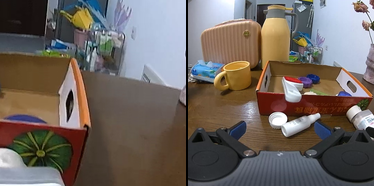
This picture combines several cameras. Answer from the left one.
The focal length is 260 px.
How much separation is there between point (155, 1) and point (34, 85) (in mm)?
1288

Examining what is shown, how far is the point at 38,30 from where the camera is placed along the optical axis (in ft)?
14.635

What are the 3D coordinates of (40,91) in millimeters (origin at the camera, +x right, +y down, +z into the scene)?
(-87, -4, 428)

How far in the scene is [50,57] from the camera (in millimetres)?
411

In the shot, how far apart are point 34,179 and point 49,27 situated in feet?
12.886

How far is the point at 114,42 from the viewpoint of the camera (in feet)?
6.478

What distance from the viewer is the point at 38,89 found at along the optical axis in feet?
1.402

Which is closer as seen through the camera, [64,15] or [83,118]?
[83,118]

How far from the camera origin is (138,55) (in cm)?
169.0

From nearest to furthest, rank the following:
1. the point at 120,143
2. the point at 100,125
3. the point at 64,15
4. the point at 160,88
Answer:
1. the point at 120,143
2. the point at 100,125
3. the point at 160,88
4. the point at 64,15

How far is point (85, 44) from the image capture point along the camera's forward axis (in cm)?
235.5

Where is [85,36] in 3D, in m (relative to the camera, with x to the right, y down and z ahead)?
(-0.050, -0.530, 2.419)

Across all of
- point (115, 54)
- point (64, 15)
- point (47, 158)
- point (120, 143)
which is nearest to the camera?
point (47, 158)

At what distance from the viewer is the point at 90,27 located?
2276 millimetres

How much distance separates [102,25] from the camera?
2312mm

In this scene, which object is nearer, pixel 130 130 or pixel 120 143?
pixel 120 143

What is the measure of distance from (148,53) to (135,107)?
1.122 meters

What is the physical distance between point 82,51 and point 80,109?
2.218 m

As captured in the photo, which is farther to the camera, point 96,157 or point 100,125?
point 100,125

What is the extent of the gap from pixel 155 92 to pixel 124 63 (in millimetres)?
1419

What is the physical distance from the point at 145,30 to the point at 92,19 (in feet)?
3.273

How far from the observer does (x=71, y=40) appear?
296.3 centimetres

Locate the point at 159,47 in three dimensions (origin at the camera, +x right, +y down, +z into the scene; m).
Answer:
(0.371, -0.255, 1.376)
